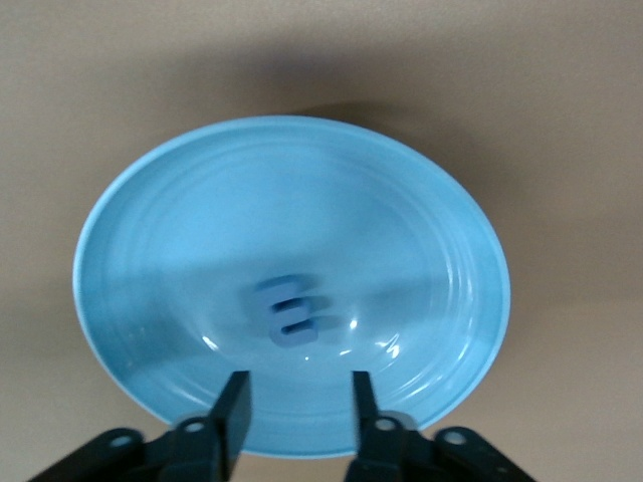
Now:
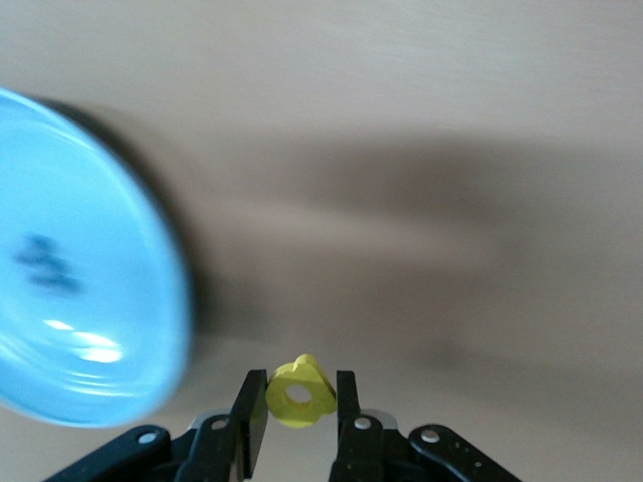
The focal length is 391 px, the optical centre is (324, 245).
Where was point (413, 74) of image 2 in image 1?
out of view
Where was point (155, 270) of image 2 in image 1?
[449, 265]
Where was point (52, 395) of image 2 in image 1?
[324, 430]
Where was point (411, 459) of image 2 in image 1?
on the gripper
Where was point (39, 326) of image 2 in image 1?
[290, 370]
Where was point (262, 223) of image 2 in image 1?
[561, 174]
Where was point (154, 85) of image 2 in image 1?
[427, 54]
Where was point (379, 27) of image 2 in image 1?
out of view
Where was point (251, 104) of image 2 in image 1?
[556, 42]
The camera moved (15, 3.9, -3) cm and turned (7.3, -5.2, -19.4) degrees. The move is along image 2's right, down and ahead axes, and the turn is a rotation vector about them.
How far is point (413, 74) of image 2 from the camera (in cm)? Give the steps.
In image 1: out of view, so can't triangulate
Estimated depth ≈ 15.4 cm
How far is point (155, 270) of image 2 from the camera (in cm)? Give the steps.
In image 1: (449, 265)
Lens distortion: small
With the camera's turn undone = (449, 265) rotated by (-7.3, 5.2, 19.4) degrees = (469, 365)
Disparity in x = 469 − 155 = 314 px
Pixels from centre = 469 − 324 = 145 px
Depth = (focal length × move right − pixels from centre × move ahead) / disparity = (391 × 15 − 145 × (-3)) / 314 = (5865 − (-435)) / 314 = 6300 / 314 = 20.1 cm
